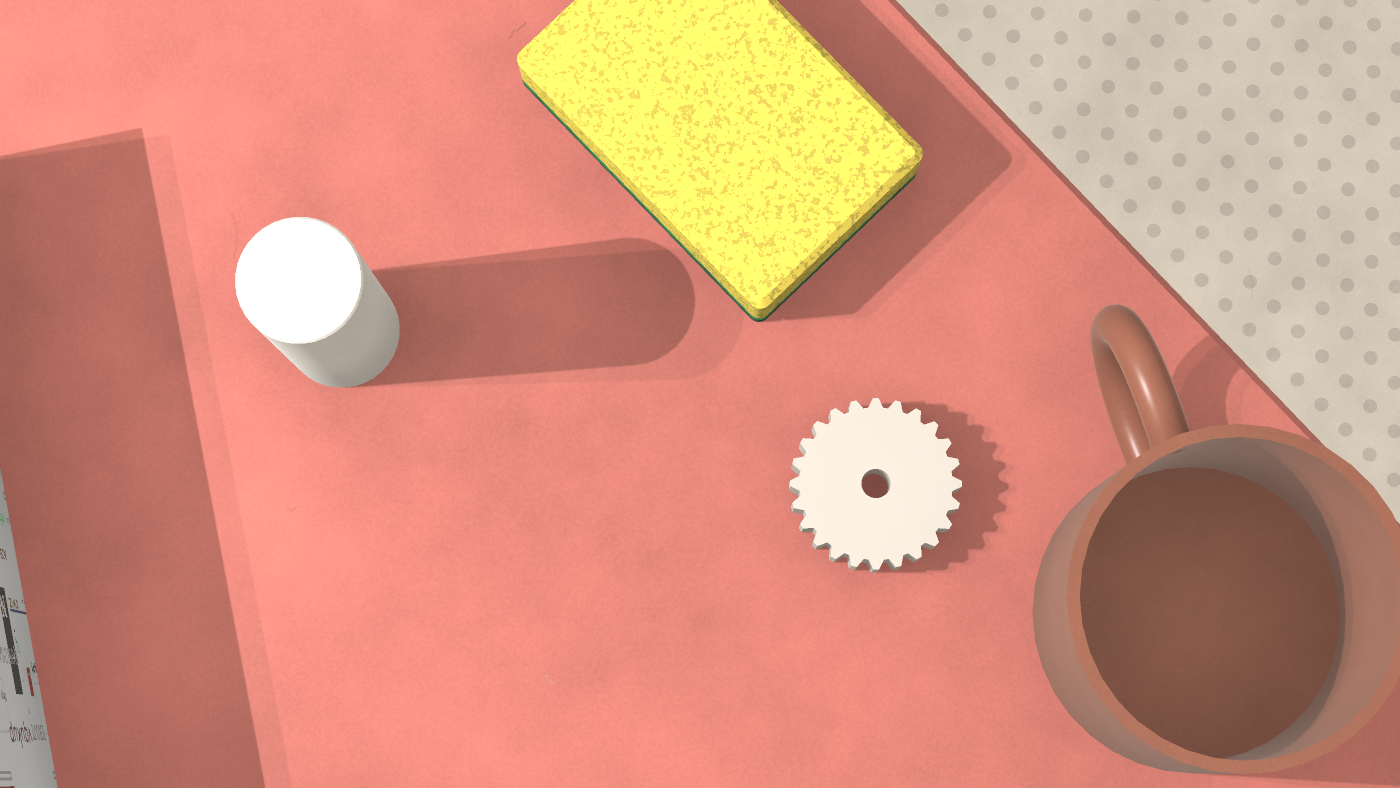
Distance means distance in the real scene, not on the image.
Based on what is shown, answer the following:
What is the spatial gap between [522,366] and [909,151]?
0.113 m

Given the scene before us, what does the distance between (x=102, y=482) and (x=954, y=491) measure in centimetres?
21.6

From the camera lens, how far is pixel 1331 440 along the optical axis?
57.51 inches

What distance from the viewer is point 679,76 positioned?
31.17 inches

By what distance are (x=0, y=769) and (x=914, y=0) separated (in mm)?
838

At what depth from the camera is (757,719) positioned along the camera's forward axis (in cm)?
80.0

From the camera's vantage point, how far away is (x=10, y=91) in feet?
2.688

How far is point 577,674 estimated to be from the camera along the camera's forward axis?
80.1 centimetres

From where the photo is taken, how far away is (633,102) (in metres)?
0.791

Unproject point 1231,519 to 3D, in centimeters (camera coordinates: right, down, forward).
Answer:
(13.4, 3.2, 80.1)

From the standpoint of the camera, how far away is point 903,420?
0.795m

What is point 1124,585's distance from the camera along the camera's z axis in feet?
2.623

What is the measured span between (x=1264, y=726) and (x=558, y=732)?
0.177 meters

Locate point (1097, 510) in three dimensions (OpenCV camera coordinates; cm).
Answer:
(9.1, 2.7, 72.8)
